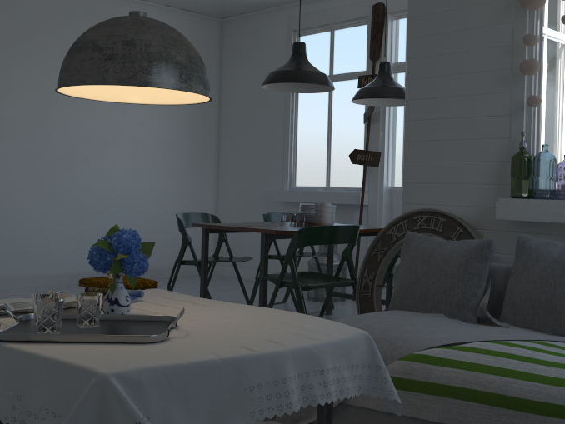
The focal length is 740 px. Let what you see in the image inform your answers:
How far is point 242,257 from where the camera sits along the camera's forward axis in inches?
277

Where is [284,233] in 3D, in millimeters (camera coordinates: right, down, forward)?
(18, 165, 5689)

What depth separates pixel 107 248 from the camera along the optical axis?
2.85 metres

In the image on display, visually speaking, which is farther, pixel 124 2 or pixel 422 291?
pixel 124 2

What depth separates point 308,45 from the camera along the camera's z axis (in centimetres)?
941

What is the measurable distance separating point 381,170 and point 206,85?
5745 millimetres

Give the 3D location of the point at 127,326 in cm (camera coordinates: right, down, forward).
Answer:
(-56, 42, 274)

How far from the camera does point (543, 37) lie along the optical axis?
451 centimetres

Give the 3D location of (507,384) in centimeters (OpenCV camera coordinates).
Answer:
(95, 73, 308)

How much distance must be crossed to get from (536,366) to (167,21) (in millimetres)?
8067

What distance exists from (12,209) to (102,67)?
658 centimetres

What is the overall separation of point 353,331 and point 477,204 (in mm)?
2307

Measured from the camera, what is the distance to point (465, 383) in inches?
126

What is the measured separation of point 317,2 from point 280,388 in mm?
7502

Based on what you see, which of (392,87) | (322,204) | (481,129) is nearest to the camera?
(481,129)

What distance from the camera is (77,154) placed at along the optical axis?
925 cm

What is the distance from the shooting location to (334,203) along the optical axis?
8.76 m

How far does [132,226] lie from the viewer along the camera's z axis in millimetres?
9814

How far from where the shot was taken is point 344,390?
2675mm

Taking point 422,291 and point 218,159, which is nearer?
point 422,291

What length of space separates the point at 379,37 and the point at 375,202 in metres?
1.90

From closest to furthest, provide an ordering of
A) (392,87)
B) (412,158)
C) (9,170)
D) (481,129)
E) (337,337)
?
1. (337,337)
2. (481,129)
3. (412,158)
4. (392,87)
5. (9,170)

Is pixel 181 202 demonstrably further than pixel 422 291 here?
Yes
